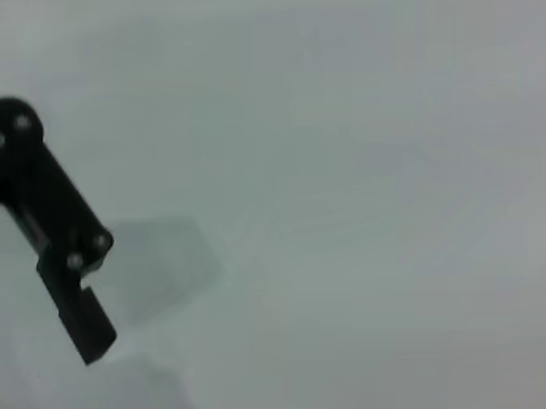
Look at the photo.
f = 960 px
| the spot at x=351, y=75 depth from viewpoint | 54.9 centimetres |
| the spot at x=169, y=156 ↔ the spot at x=461, y=200 distance | 14.6 centimetres |
| the spot at x=461, y=200 range from camera | 46.9 centimetres |
